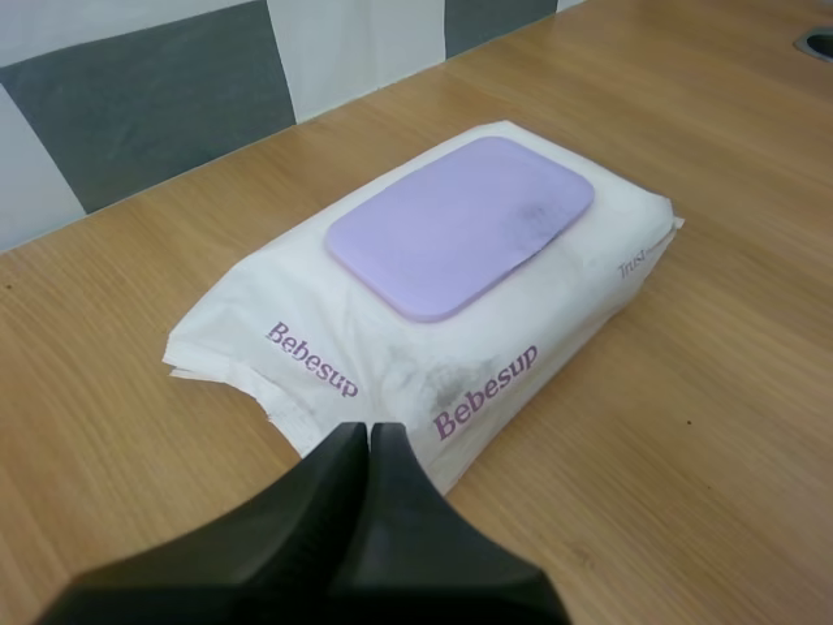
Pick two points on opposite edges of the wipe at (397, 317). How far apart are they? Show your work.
True size ≈ 17.9 cm
Opposite edges: (285, 435), (560, 147)
Size in pixels = √((560 − 285)² + (435 − 147)²) = 398 px
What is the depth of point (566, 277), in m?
0.196
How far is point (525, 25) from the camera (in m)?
0.481
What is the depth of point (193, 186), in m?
0.325
